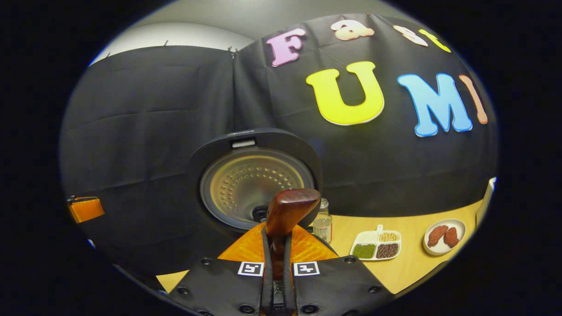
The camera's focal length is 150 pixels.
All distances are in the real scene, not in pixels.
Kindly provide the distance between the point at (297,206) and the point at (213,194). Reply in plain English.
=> The 3D distance between the point at (297,206) and the point at (213,194) comes to 198 mm.
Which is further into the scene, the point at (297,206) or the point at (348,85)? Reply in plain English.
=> Comparing the point at (297,206) with the point at (348,85), the object at greater depth is the point at (348,85).
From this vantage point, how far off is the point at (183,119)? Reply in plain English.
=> The camera is separated from the point at (183,119) by 694 mm.
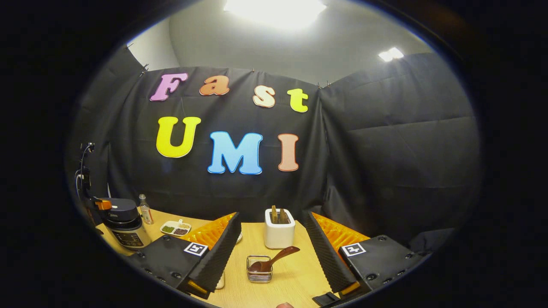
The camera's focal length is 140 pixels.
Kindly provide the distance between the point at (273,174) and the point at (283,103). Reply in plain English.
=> The 3D distance between the point at (273,174) and the point at (283,103) comes to 690 mm.
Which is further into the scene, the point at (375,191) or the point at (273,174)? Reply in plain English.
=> Comparing the point at (375,191) with the point at (273,174), the object at greater depth is the point at (273,174).
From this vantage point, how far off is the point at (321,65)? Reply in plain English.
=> The camera is separated from the point at (321,65) by 1459 mm.
